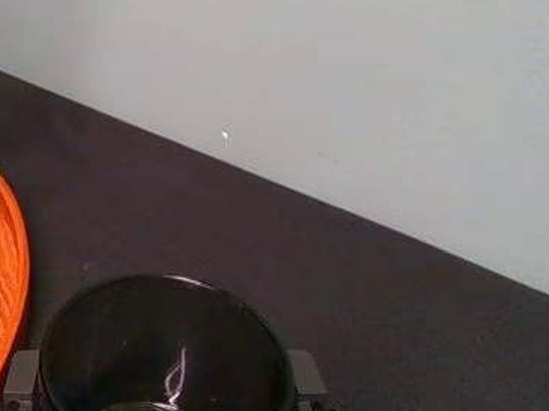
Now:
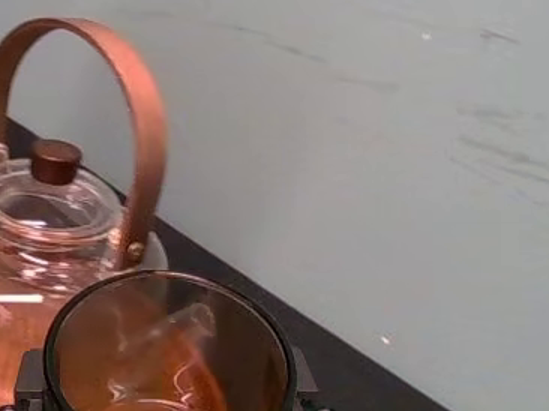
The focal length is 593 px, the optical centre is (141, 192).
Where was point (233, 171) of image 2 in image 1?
out of view
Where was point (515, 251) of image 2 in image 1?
out of view
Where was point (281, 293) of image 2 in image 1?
[119, 114]
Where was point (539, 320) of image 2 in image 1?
[361, 67]
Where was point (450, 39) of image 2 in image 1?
out of view
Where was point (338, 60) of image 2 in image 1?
out of view
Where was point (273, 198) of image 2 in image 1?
[89, 8]
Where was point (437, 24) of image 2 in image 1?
out of view
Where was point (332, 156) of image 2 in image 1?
out of view
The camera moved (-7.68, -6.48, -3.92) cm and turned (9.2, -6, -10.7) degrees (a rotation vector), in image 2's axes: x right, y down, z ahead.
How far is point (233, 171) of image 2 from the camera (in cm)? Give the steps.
Match in image 1: out of view, so can't triangulate
Depth ≈ 48.4 cm
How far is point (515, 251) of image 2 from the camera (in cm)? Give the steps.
Match in image 1: out of view, so can't triangulate
Depth ≈ 34.1 cm
